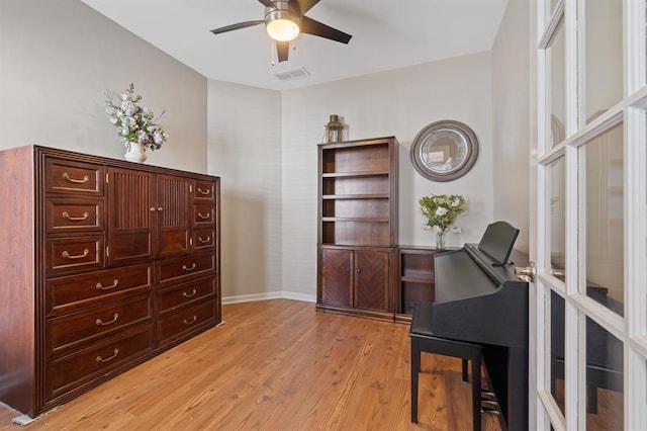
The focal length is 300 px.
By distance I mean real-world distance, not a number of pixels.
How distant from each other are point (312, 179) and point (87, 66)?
245cm

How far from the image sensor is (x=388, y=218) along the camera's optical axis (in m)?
3.37

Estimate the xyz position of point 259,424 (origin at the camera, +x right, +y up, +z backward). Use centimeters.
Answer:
(-35, -115, -165)

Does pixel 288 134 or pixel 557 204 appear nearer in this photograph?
pixel 557 204

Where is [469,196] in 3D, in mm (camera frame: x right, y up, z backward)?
(1561, 200, -3186)

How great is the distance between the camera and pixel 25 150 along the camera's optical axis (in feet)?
5.60

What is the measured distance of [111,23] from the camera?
105 inches

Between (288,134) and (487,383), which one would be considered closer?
(487,383)

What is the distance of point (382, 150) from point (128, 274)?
2798mm

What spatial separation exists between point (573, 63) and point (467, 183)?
8.56 ft

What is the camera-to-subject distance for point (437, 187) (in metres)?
3.32

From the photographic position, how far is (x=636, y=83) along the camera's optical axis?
49 centimetres

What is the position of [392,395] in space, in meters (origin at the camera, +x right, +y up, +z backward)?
(0.44, -1.14, -1.90)

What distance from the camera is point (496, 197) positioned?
2.89 metres

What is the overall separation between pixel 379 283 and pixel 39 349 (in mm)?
2733

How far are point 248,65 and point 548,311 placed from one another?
3.59m

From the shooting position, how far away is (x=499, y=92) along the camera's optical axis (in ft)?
8.95

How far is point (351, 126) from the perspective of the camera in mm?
3721

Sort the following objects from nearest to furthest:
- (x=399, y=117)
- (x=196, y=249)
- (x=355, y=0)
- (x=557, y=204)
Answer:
1. (x=557, y=204)
2. (x=355, y=0)
3. (x=196, y=249)
4. (x=399, y=117)

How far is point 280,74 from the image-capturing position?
3627 millimetres

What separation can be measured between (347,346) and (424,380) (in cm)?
73

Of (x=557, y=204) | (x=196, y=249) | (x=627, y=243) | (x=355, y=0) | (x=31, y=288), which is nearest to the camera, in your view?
(x=627, y=243)

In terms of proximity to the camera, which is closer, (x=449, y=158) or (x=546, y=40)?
(x=546, y=40)
